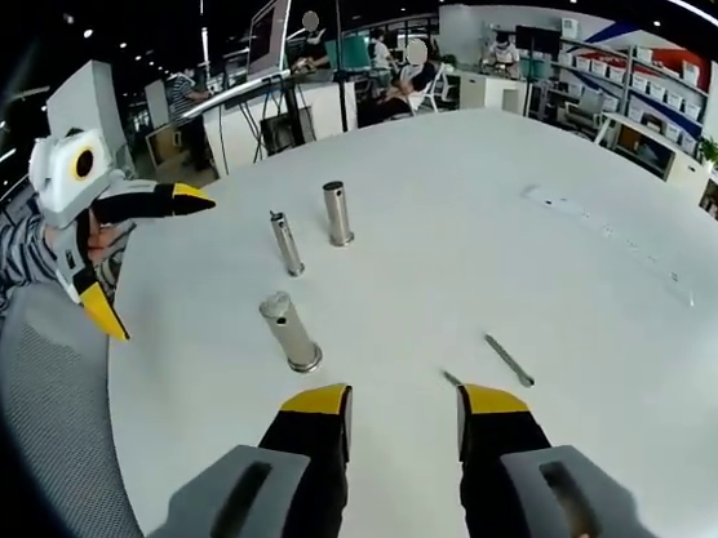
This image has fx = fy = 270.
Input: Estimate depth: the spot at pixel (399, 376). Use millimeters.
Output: 171 millimeters from the camera.
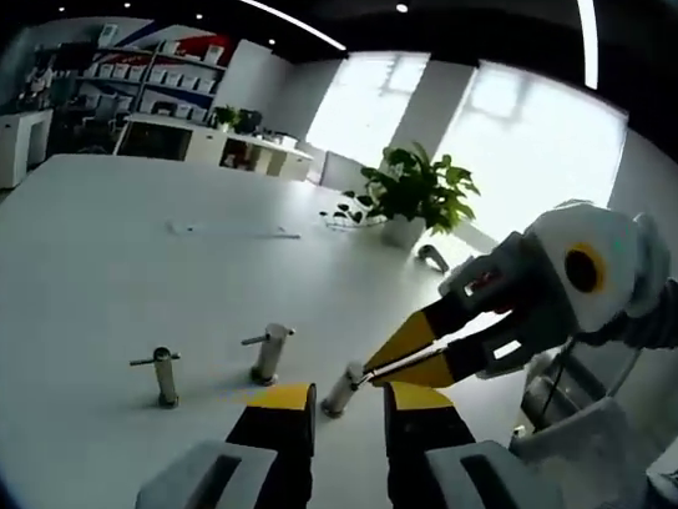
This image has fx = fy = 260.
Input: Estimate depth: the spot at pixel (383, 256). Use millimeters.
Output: 729 millimeters from the camera.
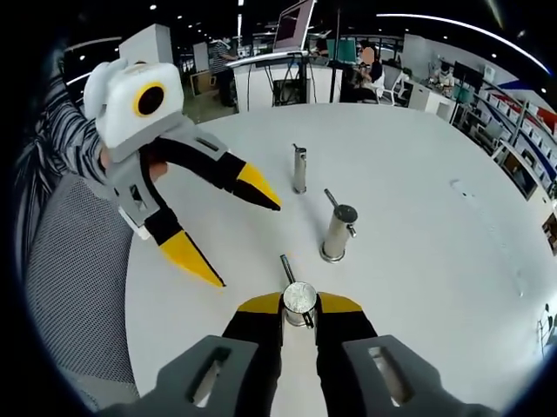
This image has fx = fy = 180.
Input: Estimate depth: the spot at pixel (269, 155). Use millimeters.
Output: 310 millimeters from the camera.
